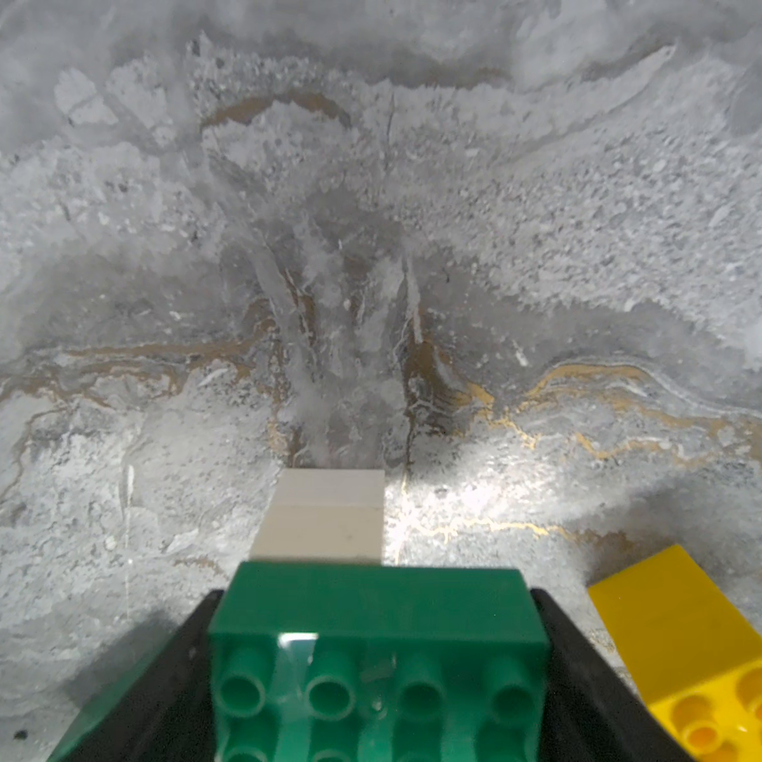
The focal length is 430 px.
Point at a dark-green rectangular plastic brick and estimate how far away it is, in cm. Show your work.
Location: (371, 662)
Edges: (213, 661), (546, 661)
Apparent size = 546 - 213 = 333 px
Real size ≈ 5.5 cm
Depth = focal length * real size / apparent size = 430 * 5.5 / 333 = 7.1 cm
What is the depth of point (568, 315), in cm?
11.8
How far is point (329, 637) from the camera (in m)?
0.069
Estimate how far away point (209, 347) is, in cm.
12.6
